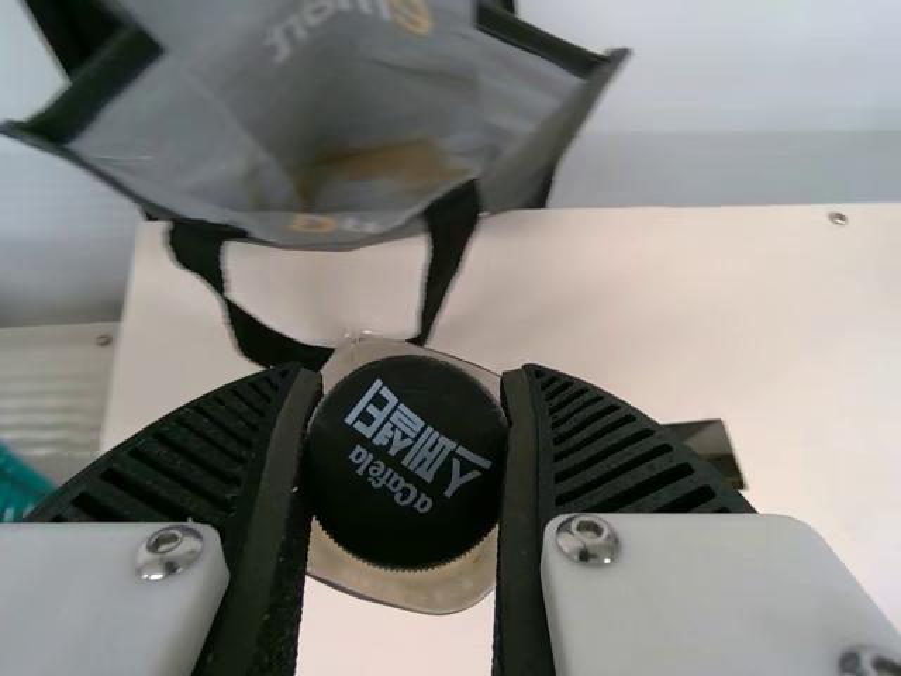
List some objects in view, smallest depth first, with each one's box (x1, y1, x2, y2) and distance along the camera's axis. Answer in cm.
- teal plastic object: [0, 444, 55, 522]; 37.5 cm
- gray tote bag: [0, 0, 628, 369]; 49.2 cm

